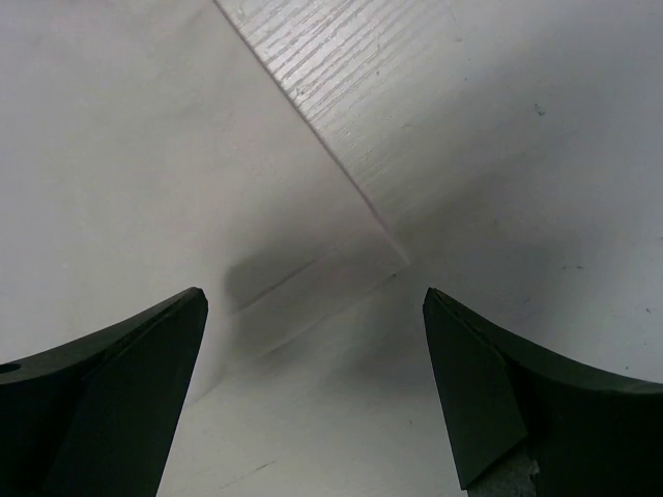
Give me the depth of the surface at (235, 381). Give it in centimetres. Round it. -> 18 centimeters
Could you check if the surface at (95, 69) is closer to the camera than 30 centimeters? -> Yes
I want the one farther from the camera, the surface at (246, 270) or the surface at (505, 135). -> The surface at (246, 270)
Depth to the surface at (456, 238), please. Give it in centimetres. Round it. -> 15 centimeters
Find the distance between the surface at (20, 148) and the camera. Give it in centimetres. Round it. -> 16 centimeters
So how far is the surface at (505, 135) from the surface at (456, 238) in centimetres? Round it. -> 4 centimeters
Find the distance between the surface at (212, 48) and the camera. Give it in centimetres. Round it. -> 14 centimeters
